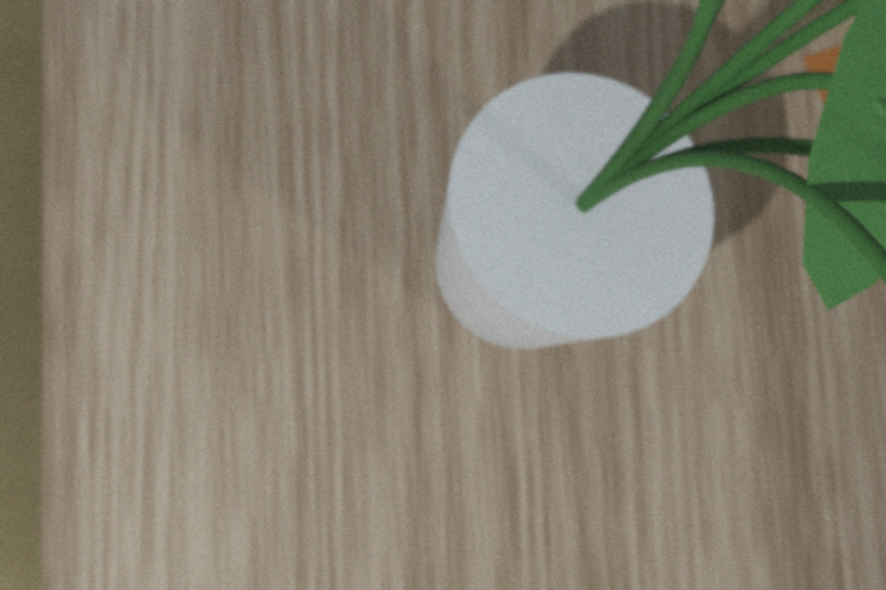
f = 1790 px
Prompt: the camera and the spot at [795, 85] more than 23 cm apart?
[A] Yes
[B] No
Response: A

Prompt: Quick one: the spot at [622, 45] or the spot at [552, 326], which is farther out from the camera?
[A] the spot at [622, 45]
[B] the spot at [552, 326]
Response: A

Prompt: Checking: how far is the spot at [775, 36] from my camera right now?
[A] 61 cm
[B] 26 cm
[C] 40 cm
[D] 93 cm
Response: C

Prompt: i need the depth for the spot at [677, 231]
[A] 53 cm
[B] 93 cm
[C] 30 cm
[D] 163 cm
Response: A

